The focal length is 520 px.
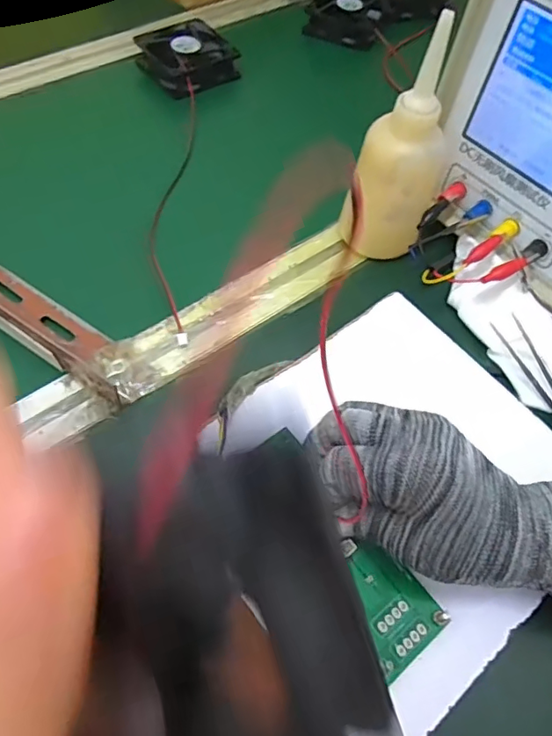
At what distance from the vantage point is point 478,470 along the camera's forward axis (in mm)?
244

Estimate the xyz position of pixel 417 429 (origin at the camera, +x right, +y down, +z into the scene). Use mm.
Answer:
(67, 29, 249)

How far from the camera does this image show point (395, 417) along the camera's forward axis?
26.2cm

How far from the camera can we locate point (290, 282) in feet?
1.30

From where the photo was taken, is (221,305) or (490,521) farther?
(221,305)

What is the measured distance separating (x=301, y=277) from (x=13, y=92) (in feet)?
1.15

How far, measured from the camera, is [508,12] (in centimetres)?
31.2

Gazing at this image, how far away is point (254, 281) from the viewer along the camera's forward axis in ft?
1.30

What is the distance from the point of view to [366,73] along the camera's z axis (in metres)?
0.60

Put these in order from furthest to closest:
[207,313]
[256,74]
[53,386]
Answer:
[256,74]
[207,313]
[53,386]

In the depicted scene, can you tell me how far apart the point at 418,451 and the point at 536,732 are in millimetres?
180

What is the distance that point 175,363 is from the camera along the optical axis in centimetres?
35.8

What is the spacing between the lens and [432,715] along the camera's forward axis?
0.824ft

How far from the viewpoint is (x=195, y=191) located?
659 millimetres

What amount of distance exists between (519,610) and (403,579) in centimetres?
6.4

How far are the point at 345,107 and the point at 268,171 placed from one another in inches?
4.65

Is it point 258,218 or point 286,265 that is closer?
point 286,265

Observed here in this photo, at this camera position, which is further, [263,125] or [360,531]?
[263,125]

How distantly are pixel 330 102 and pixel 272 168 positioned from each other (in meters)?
0.10

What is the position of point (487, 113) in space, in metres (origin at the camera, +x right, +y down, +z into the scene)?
(0.143, -0.173, 0.356)

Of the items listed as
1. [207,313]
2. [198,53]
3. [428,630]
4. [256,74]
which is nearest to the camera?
[428,630]

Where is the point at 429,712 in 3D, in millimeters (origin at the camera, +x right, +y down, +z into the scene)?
(74, 166, 252)

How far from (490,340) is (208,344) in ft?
0.66
